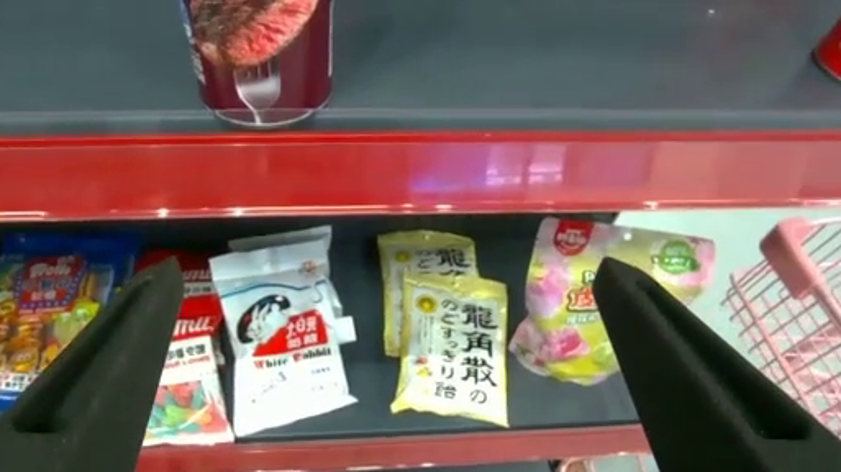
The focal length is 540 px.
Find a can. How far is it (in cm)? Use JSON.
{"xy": [259, 40], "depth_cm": 22.0}
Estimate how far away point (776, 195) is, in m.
0.29
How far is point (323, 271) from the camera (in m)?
0.67
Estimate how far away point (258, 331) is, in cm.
62.8
